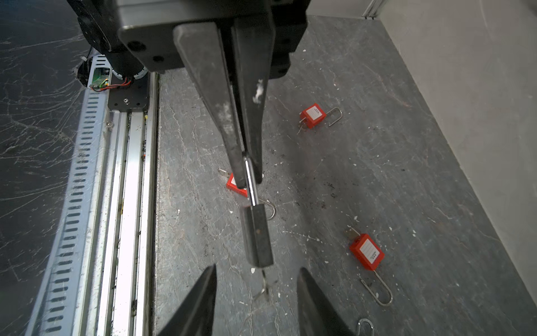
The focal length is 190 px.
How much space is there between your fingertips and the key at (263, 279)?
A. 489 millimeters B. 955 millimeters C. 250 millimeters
C
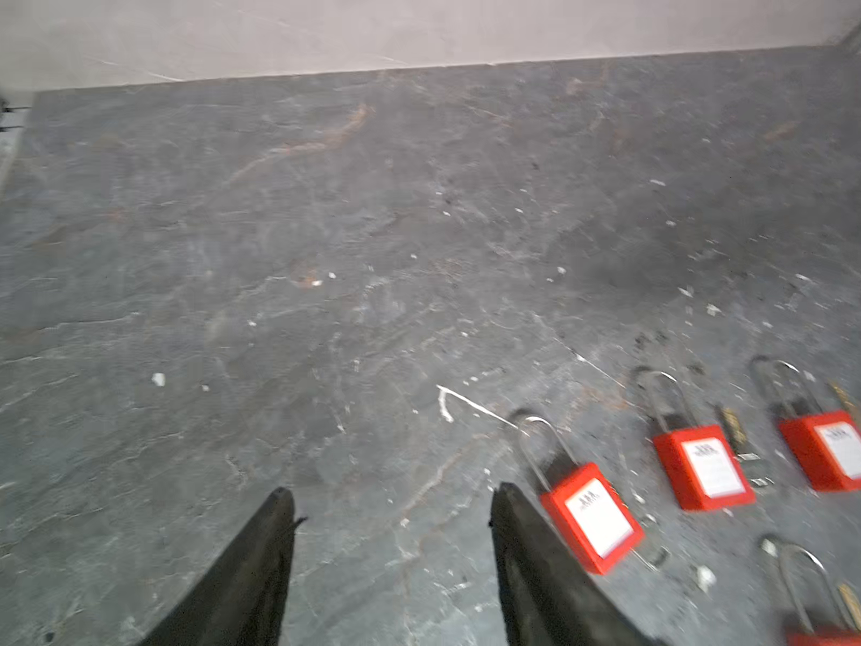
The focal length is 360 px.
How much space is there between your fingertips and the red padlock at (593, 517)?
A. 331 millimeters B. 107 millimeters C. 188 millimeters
C
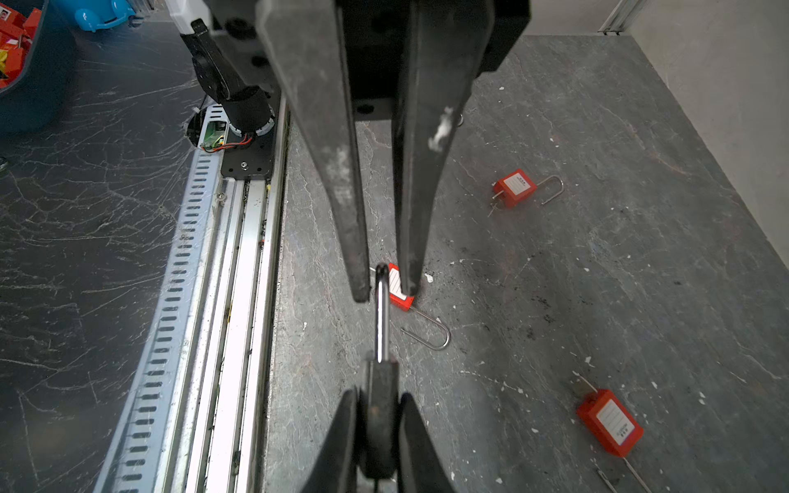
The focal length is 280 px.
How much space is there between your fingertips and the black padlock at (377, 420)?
14 millimeters
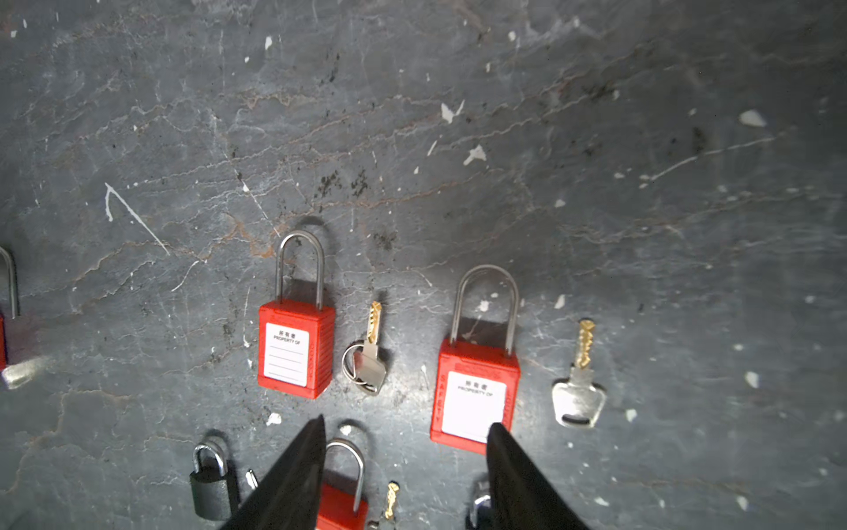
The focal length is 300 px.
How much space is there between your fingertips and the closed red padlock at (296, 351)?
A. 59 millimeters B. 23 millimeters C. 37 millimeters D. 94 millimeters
D
